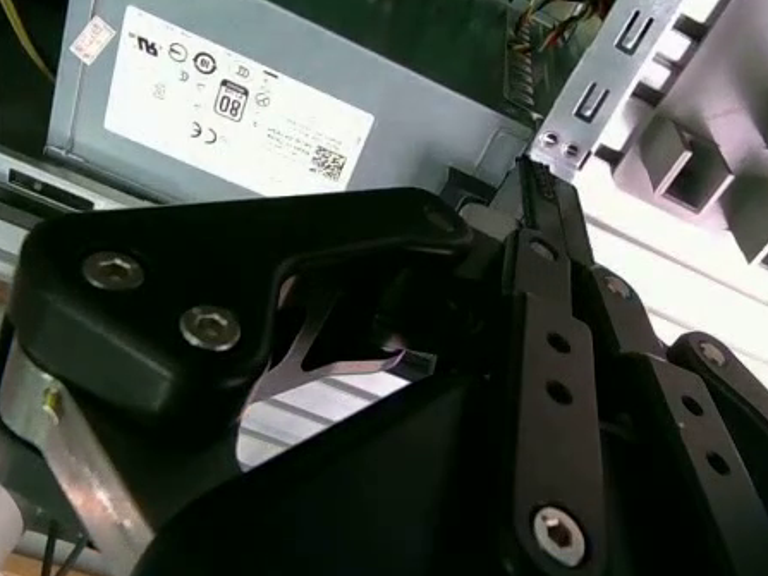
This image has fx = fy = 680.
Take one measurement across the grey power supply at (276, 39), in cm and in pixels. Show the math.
Physical span ≈ 16.5 cm
Endpoints: (63, 49), (508, 30)
Apparent span = √((508 - 63)² + (49 - 30)²) = 445 px
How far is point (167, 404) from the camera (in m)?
0.071
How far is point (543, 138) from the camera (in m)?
0.197
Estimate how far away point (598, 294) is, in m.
0.123
